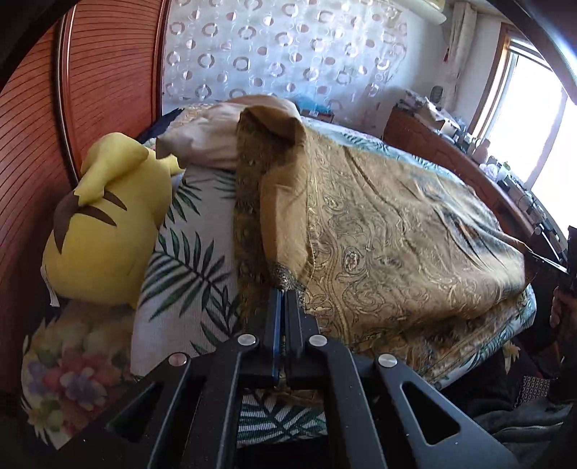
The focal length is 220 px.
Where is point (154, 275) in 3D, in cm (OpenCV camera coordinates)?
(-8.7, 2.2, 13.3)

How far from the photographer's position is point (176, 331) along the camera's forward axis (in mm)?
113

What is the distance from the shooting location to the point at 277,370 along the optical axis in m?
0.066

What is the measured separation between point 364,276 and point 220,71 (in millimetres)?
2026

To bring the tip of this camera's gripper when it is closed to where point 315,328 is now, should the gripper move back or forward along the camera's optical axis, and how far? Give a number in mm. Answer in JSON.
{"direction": "back", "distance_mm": 45}

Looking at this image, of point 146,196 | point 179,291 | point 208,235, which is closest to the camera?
point 179,291

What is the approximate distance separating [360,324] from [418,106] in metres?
2.167

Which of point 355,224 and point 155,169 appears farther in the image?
point 155,169

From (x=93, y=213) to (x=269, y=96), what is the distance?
353mm

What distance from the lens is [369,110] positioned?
69.58 inches

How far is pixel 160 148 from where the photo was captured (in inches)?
7.77

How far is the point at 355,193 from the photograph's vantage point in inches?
9.07

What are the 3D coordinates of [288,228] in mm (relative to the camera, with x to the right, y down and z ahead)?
(3, -9, 142)

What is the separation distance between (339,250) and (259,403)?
0.119 metres

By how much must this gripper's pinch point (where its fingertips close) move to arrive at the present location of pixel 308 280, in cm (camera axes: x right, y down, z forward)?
(1.6, -1.1, 0.8)

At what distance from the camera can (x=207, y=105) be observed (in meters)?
1.053

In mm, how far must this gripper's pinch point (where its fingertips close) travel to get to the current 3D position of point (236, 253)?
47

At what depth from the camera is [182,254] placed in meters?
0.148

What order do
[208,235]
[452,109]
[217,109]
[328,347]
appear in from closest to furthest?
[328,347] → [208,235] → [217,109] → [452,109]

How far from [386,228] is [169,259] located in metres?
0.190

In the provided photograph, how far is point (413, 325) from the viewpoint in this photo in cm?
13.2

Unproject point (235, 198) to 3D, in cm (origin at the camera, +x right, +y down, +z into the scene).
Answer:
(-4.3, -4.0, 19.9)

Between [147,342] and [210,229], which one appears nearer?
[147,342]

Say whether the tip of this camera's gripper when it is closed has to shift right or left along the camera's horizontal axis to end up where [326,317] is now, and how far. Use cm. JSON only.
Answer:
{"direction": "right", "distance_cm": 2.6}

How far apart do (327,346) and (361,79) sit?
87.15 inches

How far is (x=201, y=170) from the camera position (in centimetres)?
22.0

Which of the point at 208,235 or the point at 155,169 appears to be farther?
the point at 155,169
